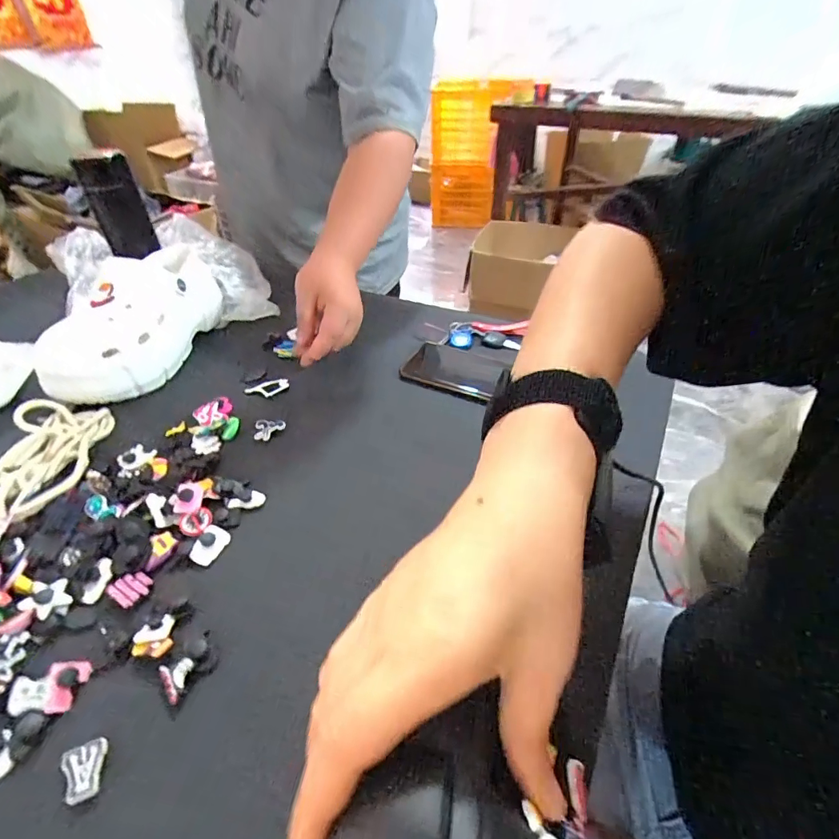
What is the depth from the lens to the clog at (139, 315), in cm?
53.8
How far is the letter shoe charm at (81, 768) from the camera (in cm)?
24.9
